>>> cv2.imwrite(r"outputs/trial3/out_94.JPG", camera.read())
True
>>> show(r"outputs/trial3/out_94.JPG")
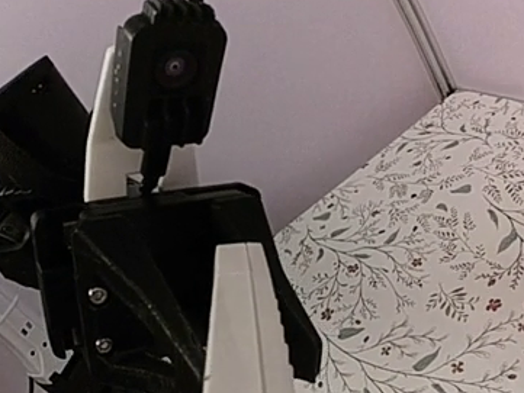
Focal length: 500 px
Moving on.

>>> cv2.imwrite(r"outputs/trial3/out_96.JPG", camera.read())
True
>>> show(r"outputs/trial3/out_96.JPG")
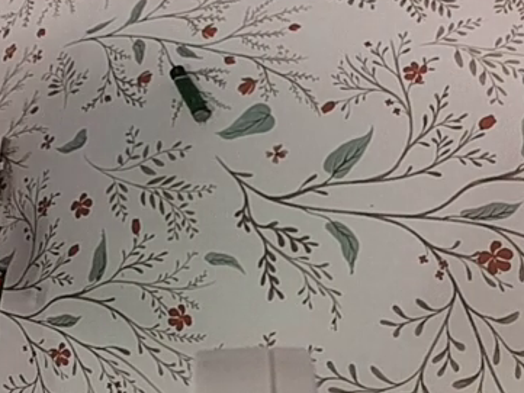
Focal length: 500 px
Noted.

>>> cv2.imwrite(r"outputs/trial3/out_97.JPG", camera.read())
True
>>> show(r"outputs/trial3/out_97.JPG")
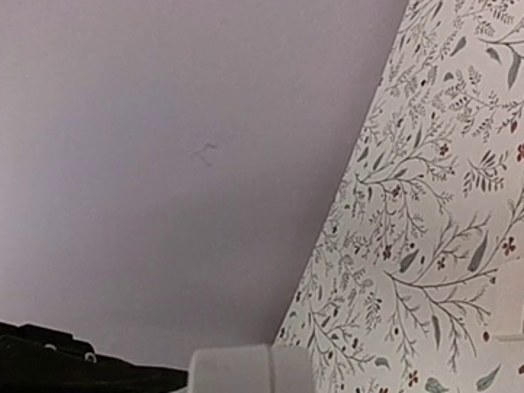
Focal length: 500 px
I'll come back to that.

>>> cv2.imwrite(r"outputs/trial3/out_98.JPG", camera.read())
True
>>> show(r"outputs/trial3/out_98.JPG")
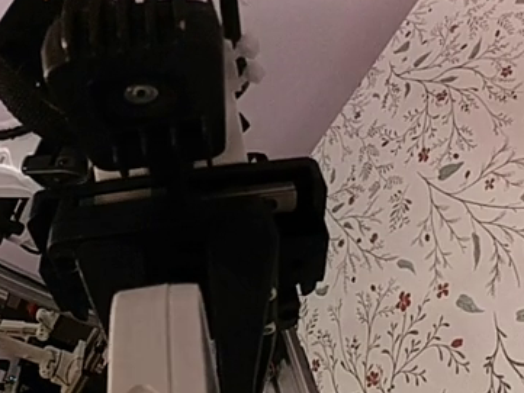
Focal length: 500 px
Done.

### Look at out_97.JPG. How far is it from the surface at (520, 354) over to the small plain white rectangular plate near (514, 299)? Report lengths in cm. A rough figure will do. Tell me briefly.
Just about 4 centimetres.

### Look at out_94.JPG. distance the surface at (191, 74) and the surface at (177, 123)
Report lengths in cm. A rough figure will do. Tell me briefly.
approx 2 centimetres

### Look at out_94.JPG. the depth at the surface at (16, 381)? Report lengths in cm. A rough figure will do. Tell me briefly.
Roughly 77 centimetres from the viewpoint.

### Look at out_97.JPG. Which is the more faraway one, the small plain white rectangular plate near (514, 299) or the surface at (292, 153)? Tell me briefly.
The surface at (292, 153) lies farther out.

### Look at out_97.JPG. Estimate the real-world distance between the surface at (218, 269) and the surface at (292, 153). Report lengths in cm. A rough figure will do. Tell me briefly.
The distance is about 22 centimetres.

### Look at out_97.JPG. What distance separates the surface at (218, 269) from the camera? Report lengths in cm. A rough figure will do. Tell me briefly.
Maybe 80 centimetres.

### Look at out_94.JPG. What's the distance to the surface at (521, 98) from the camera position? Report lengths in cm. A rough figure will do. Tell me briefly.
Somewhere near 72 centimetres.

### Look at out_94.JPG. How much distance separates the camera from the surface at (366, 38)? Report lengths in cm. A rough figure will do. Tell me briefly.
Around 83 centimetres.

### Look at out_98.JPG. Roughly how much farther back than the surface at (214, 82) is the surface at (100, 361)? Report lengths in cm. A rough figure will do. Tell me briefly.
124 centimetres behind.

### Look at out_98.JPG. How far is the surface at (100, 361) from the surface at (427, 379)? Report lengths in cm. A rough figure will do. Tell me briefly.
About 119 centimetres, straight-line.

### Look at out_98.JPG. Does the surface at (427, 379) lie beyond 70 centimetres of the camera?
no

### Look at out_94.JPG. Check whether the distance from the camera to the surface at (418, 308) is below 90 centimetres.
yes

